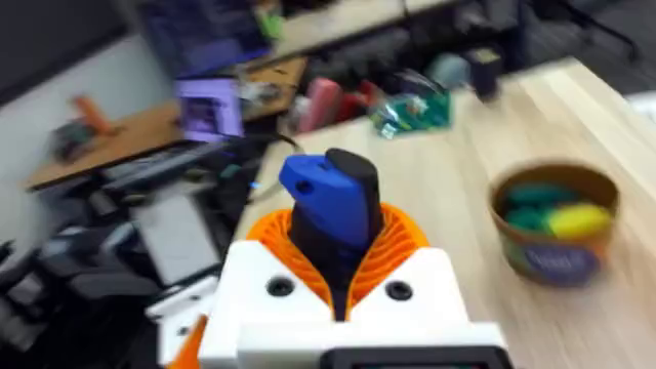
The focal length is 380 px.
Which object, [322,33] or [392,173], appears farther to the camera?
[322,33]

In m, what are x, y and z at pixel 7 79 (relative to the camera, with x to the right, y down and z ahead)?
(-1.834, -0.563, 2.113)

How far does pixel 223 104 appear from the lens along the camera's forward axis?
1.115 m

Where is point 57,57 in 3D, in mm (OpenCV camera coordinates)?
(-1801, -795, 2452)

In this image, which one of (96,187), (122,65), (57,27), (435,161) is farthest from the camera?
(122,65)

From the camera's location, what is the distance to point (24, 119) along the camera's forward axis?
2.138 m

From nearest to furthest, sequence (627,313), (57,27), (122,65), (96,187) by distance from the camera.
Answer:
(627,313), (96,187), (57,27), (122,65)

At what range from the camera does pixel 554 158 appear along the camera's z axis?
0.584m

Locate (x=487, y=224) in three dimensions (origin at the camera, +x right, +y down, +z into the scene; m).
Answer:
(0.222, 0.066, 0.539)

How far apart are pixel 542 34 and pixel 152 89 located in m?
3.069

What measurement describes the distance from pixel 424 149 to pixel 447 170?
8.7cm

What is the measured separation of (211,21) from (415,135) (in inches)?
44.57

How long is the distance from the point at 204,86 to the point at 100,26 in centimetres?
242.7

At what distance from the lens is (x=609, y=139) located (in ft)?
1.879

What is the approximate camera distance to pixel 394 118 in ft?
2.833

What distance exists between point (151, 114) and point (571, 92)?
1983 millimetres

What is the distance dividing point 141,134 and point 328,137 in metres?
1.311

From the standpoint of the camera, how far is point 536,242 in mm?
397

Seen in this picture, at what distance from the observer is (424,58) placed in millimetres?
2206

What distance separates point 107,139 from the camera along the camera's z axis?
2.019 metres

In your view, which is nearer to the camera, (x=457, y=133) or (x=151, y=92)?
(x=457, y=133)

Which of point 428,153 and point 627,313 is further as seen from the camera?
point 428,153

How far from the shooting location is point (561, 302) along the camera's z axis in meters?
0.420
